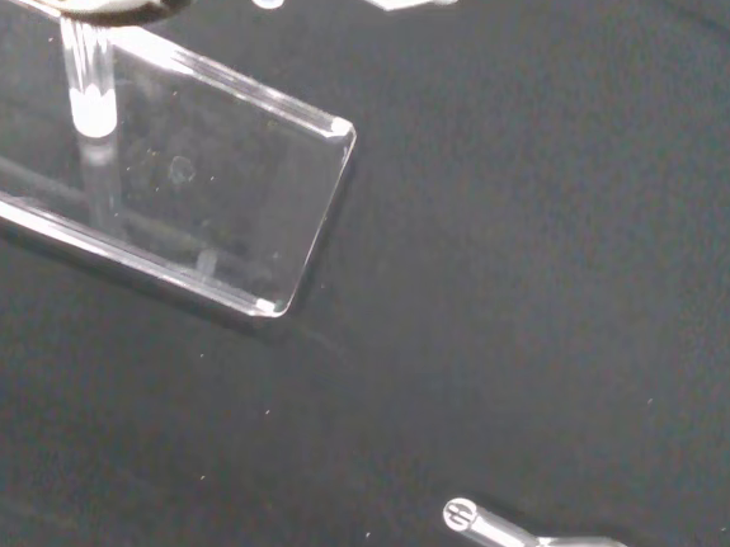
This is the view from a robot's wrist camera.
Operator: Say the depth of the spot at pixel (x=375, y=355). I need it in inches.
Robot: 12 inches.
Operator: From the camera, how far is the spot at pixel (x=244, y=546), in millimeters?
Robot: 279 millimeters.
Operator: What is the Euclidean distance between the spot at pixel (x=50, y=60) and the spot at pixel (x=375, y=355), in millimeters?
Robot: 180 millimeters.
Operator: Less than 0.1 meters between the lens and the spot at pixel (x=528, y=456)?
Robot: No.
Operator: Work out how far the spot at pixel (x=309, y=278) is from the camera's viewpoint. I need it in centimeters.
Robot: 32 centimeters.
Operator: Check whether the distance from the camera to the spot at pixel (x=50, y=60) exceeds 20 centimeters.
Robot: Yes.
